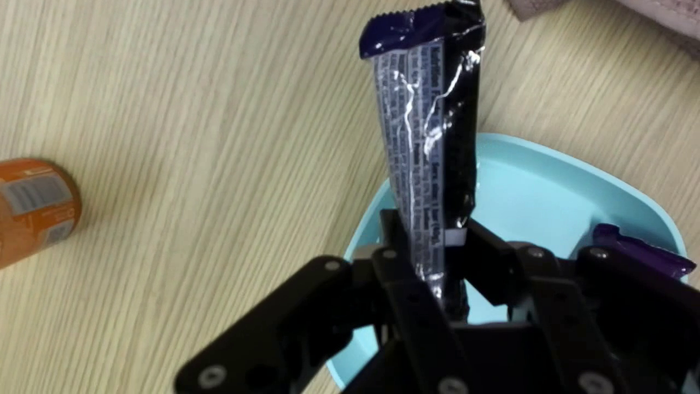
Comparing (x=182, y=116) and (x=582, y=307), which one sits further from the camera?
(x=182, y=116)

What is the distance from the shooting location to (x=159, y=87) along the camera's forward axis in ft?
0.76

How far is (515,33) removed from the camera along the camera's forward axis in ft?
0.73

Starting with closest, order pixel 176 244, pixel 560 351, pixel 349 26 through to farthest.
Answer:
pixel 560 351
pixel 349 26
pixel 176 244

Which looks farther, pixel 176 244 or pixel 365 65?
pixel 176 244

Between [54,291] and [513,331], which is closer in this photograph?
[513,331]

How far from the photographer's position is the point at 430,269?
14.9 cm

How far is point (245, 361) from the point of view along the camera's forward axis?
8.3 centimetres

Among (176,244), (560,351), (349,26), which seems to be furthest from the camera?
(176,244)

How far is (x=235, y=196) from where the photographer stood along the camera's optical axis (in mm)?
246

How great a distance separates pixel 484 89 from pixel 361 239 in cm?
11.1

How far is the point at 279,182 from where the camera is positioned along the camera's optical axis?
24.3 centimetres

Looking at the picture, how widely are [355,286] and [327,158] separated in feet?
0.43

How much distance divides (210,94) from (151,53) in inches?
1.56

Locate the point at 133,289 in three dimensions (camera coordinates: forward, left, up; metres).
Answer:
(0.262, 0.144, -0.064)

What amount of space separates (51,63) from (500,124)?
0.26 m

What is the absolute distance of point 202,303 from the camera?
0.862 ft

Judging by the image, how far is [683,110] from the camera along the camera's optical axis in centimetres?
22.8

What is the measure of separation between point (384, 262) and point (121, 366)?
0.824 feet

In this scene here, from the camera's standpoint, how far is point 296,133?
236 mm

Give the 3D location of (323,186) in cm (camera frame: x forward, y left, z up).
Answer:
(24.3, 1.8, 0.4)

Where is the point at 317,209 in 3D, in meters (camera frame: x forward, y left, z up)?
(0.246, 0.022, -0.011)

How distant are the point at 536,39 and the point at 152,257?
0.870ft
